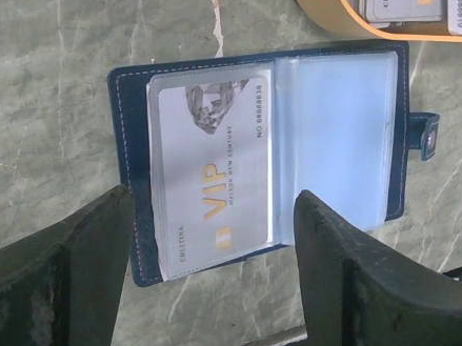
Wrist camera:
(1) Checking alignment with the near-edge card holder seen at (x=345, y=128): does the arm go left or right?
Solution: Right
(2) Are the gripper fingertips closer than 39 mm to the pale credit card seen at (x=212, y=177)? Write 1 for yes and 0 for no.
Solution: 0
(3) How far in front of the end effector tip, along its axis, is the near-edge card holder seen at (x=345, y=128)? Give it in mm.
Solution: Approximately 70 mm
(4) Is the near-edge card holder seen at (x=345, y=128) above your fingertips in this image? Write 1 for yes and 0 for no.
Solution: 1
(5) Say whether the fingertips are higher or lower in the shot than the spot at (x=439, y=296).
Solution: Higher
